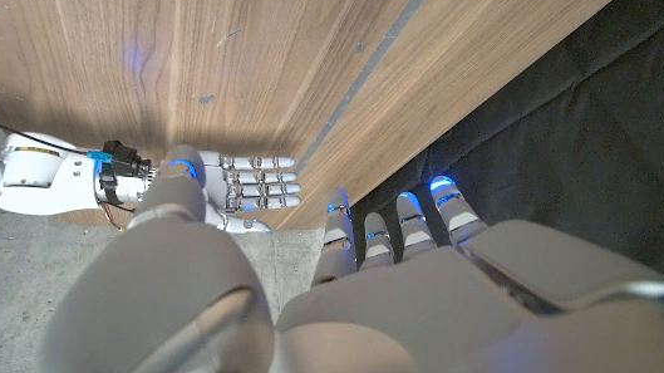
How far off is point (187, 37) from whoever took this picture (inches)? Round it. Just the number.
13
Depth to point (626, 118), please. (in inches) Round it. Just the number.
16
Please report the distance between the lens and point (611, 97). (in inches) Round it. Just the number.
17
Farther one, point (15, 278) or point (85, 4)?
point (15, 278)
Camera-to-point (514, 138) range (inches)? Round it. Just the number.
21
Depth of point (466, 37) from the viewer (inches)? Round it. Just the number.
16
